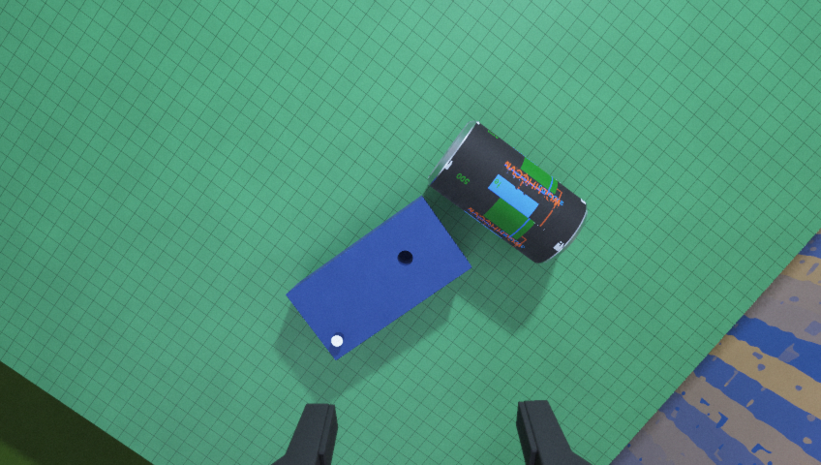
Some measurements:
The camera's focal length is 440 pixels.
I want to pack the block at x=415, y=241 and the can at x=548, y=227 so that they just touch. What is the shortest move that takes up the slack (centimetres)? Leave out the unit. 1.1
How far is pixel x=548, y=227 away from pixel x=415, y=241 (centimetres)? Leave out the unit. 10.7
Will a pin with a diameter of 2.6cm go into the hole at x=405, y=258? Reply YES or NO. NO
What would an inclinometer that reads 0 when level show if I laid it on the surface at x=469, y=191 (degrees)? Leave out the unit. 34
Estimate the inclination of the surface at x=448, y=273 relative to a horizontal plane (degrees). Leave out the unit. 0
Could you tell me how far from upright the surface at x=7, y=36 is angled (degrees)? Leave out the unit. 90
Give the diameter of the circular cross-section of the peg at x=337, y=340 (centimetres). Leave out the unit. 0.9
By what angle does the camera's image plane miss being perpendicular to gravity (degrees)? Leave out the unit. 7
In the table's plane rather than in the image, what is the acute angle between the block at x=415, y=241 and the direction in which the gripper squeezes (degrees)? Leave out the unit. 34
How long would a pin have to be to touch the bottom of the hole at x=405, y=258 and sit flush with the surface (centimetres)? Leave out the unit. 2.3
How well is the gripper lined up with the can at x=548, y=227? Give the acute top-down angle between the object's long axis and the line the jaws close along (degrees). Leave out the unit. 37
